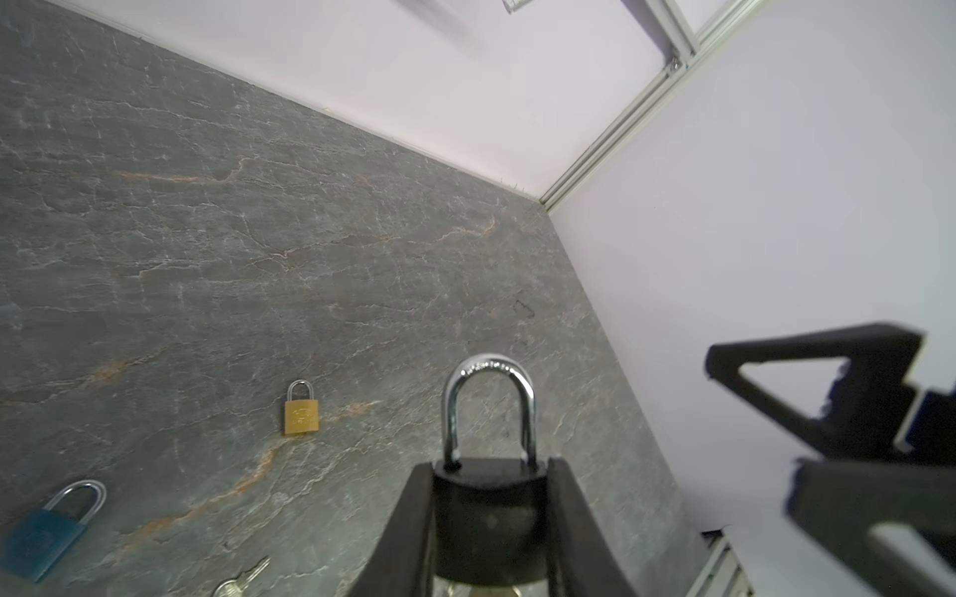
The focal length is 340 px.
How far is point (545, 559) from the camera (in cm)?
7.5
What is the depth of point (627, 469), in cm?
50.7
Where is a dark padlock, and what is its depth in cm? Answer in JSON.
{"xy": [489, 492], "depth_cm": 7.9}
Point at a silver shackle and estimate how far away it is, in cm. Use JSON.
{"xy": [476, 363], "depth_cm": 9.9}
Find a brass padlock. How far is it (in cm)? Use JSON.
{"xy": [300, 409], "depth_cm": 27.1}
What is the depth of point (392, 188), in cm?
50.2
